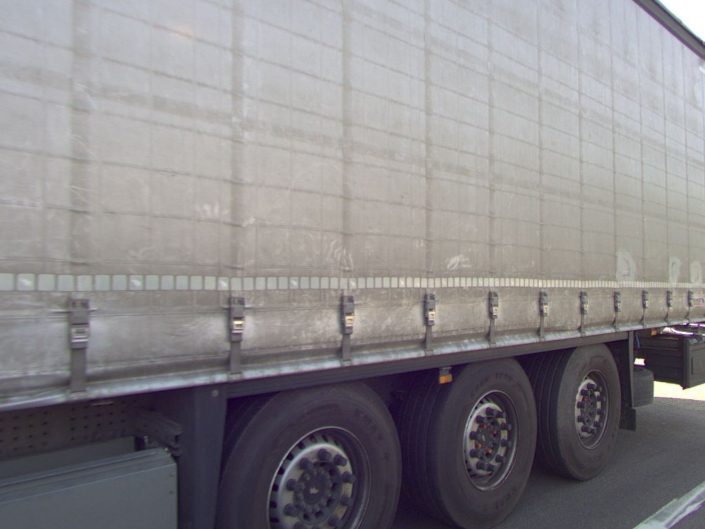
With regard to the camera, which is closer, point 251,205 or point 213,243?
point 213,243

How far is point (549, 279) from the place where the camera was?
3.43 metres

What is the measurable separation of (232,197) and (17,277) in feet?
2.53

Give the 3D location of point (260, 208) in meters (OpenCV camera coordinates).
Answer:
(-0.37, -0.21, 2.13)

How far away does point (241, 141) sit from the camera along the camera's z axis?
2121 mm

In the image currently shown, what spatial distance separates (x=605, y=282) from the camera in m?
4.04

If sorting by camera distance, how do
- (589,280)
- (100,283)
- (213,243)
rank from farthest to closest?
(589,280) → (213,243) → (100,283)

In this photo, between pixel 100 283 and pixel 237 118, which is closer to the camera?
pixel 100 283

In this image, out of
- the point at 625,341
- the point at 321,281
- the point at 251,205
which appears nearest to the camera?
the point at 251,205

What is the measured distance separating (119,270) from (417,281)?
4.56ft

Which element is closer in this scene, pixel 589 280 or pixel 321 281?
pixel 321 281

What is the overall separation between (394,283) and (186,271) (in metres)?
1.01

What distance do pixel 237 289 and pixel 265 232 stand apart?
255 millimetres

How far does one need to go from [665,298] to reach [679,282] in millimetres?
500

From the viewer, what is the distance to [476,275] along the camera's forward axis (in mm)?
2900

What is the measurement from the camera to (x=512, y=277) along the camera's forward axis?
10.3ft

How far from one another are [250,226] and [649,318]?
156 inches

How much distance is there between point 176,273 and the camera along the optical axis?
1.87 metres

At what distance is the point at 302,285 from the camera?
226 centimetres

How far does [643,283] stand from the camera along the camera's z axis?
4.35m

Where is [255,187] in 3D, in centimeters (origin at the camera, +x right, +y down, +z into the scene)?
(-40, -30, 217)

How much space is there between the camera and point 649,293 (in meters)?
4.47

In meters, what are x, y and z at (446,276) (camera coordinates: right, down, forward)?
(0.48, 0.06, 2.72)
